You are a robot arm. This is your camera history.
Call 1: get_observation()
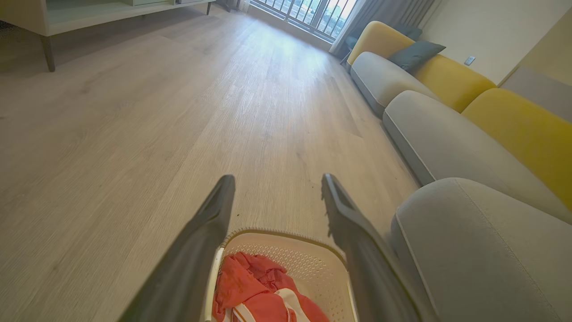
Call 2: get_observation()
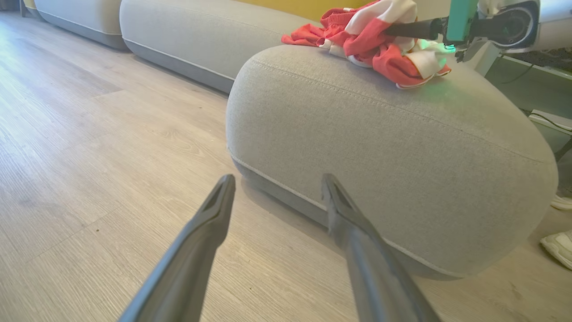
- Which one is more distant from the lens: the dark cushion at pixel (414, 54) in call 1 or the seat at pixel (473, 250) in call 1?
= dark cushion
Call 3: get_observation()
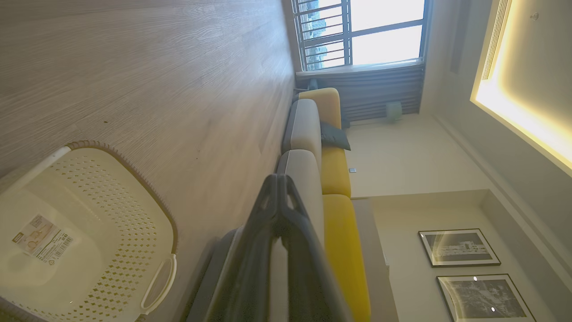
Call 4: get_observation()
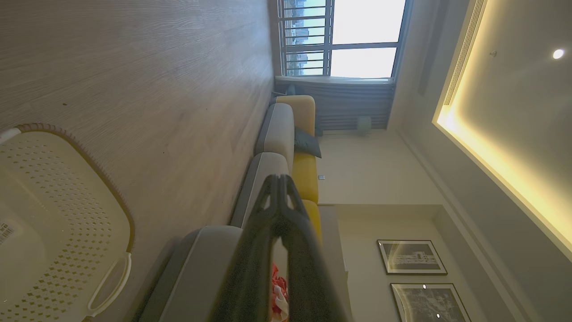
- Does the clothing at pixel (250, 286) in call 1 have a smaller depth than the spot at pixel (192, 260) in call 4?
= Yes
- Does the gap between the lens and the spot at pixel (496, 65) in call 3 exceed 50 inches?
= Yes
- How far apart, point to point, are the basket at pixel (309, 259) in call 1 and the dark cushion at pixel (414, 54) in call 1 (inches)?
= 109.4
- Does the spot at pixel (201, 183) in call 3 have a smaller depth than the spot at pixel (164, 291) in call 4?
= No
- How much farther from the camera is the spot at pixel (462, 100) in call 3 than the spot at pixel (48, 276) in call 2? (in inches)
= 118.6
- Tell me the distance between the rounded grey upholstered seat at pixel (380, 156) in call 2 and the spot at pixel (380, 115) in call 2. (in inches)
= 2.6
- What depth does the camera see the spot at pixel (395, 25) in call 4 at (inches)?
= 155.2
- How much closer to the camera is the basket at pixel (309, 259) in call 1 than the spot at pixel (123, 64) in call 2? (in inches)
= 26.8
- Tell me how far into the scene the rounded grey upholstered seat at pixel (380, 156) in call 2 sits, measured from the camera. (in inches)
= 13.6
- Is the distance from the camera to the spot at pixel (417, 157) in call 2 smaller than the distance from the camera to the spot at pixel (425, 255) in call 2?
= Yes
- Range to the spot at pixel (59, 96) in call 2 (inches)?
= 32.8
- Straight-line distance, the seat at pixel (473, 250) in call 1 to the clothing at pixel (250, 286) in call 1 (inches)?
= 21.0
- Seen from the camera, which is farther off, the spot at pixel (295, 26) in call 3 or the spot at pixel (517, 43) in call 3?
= spot at pixel (295, 26) in call 3
